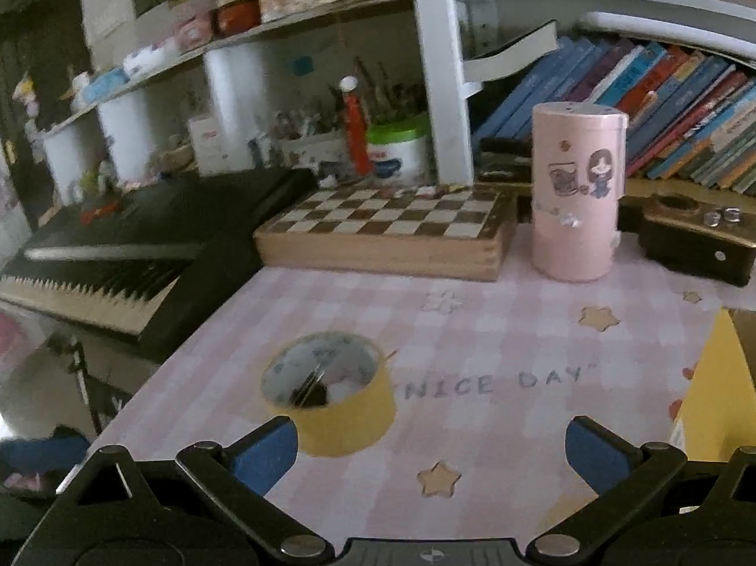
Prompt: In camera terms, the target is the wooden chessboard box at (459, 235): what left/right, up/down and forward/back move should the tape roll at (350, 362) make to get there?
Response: Right: 8.6 cm; up: 11.2 cm; forward: 10.5 cm

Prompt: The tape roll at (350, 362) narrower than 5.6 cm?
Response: No

